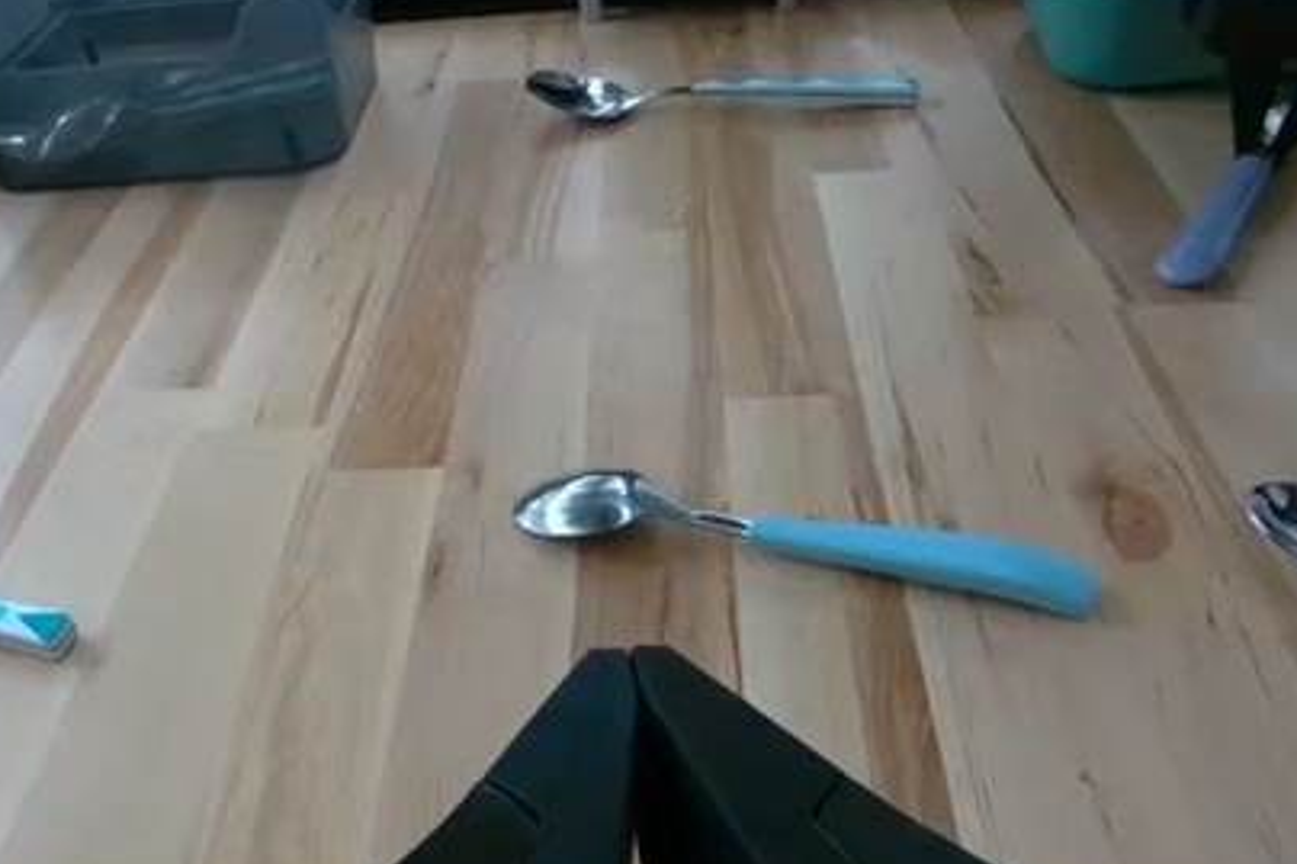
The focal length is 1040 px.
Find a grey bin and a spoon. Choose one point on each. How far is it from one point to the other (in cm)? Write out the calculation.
Grey bin: pixel (197, 11), depth ≈ 57.9 cm
Spoon: pixel (582, 505), depth ≈ 30.1 cm
Difference in the image plane ≈ 34.7 cm
Depth difference = 57.9 − 30.1 = 27.8 cm
Distance = √(difference in the image plane² + depth difference²) = √(34.7² + 27.8²) = 44.5 cm
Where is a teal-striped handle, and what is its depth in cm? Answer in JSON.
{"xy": [33, 631], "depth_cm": 28.5}
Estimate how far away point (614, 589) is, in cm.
28.5
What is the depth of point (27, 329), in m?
0.408
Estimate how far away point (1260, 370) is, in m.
0.321
